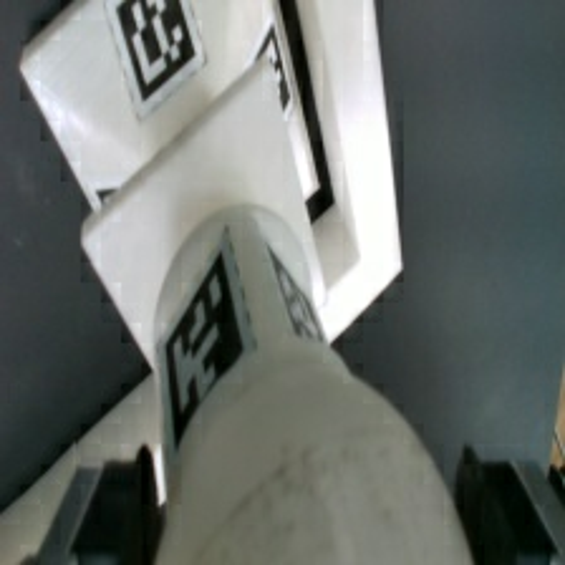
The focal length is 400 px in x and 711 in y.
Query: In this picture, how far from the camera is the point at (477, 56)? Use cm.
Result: Looks like 20.5 centimeters.
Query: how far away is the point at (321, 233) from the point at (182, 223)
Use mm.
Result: I'd say 89 millimeters.
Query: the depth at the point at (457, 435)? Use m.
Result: The depth is 0.331 meters.
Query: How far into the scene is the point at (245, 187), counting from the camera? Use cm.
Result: It's about 11.7 centimeters away.
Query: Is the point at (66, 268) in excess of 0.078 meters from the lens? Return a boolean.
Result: true
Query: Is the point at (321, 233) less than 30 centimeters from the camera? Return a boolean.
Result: true
